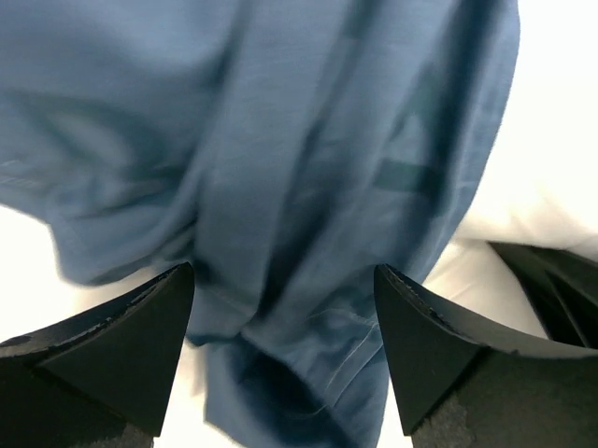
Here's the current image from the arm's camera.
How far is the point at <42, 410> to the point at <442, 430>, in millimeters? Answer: 79 millimeters
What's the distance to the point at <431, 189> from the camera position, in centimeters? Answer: 13.6 centimeters
